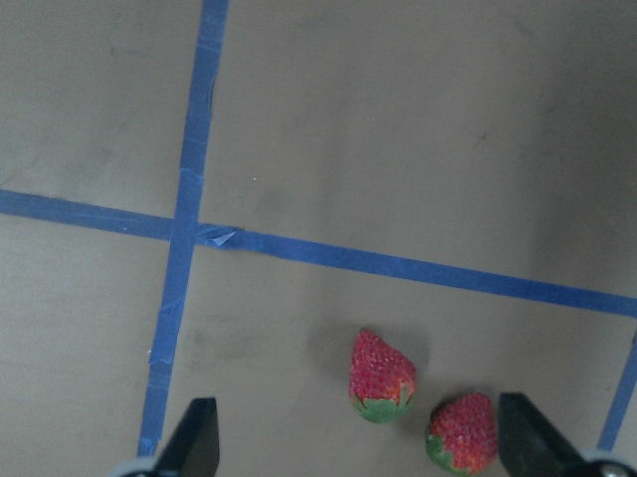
1. Tell me if the red strawberry located at (381,373) is wider than 7 centimetres. Format: JSON
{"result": false}
